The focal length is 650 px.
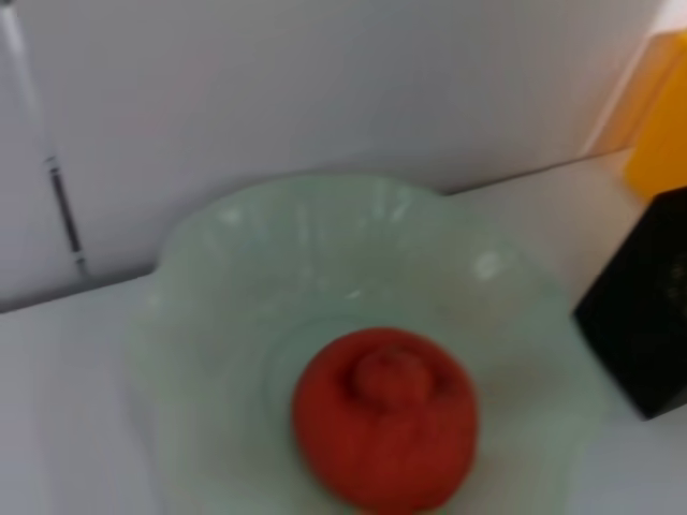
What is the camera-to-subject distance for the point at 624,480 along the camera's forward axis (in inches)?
13.36

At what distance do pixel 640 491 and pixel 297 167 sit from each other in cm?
24.9

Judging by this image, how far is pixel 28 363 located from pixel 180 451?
0.342ft

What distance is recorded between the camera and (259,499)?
0.941 feet

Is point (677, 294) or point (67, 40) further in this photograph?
point (677, 294)

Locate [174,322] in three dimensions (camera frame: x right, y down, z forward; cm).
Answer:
(-8.0, 3.0, 32.3)

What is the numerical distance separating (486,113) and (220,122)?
6.72 inches

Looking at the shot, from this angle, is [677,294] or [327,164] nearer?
[677,294]

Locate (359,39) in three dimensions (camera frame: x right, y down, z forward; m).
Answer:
(0.011, -0.108, 0.320)

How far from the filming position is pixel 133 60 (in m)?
0.28

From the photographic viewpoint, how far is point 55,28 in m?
0.25

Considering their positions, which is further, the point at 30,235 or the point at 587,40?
the point at 587,40

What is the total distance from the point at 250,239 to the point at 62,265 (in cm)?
10.0

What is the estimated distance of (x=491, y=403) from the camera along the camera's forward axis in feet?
1.11

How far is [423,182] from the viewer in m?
0.43

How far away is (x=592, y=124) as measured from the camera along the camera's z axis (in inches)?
18.34

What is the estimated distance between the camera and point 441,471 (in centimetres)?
27.5

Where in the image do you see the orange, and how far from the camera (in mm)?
(388, 418), 273 mm
